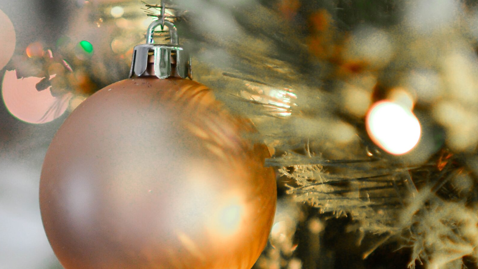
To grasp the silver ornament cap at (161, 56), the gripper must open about 0.6 inches.
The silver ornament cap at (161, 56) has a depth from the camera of 6.2 inches.
